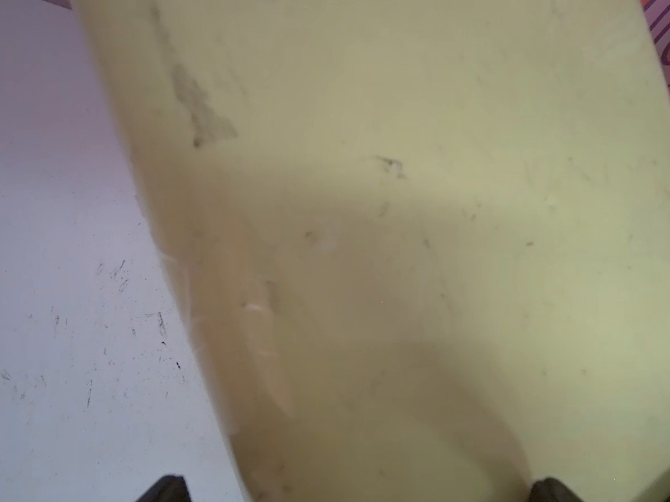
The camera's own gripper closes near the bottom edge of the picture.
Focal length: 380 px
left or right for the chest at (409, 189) right
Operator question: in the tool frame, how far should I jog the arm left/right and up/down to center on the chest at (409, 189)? right: 1.1 cm, then up: 6.6 cm
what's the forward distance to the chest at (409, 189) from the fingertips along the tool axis 3.2 cm
